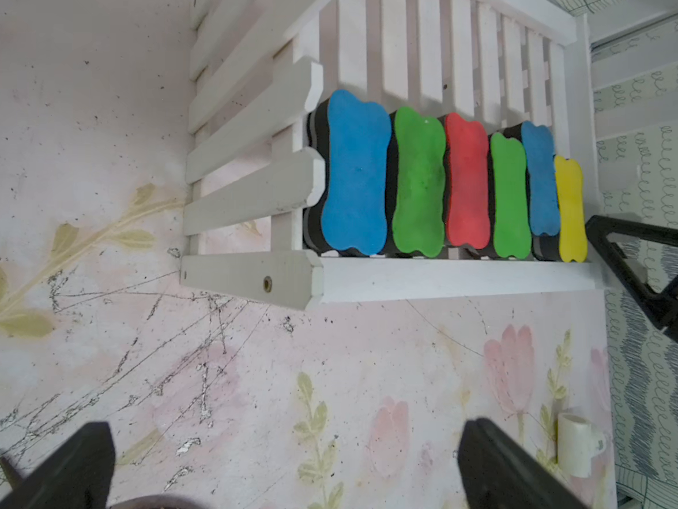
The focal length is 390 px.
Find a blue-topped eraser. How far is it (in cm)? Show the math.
Location: (538, 141)
Endpoints: (535, 125), (546, 234)
Span in pixels = √((546 − 535)² + (234 − 125)²) = 110 px
True span ≈ 6.9 cm
Distance = focal length × true span / span in pixels = 390 × 6.9 / 110 = 24.5 cm
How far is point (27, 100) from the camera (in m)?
0.248
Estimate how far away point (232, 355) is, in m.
0.301
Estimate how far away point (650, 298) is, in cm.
26.0
